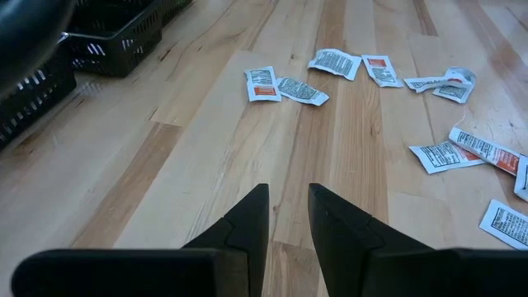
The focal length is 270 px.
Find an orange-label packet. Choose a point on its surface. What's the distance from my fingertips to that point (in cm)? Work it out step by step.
Where the fingertips would meet: at (290, 197), depth ≈ 11.0 cm
Orange-label packet: at (262, 87), depth ≈ 28.6 cm
Ahead = object depth - fingertip depth = 28.6 - 11.0 = 17.6 cm
Right of the fingertips ≈ -1.3 cm
Down from the fingertips ≈ -8.7 cm
Total distance = sqrt(ahead^2 + right^2 + down^2) = sqrt(17.6^2 + (-1.3)^2 + (-8.7)^2) = 19.7 cm
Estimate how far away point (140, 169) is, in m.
0.215
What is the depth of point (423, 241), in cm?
17.8
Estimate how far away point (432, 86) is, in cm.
29.1
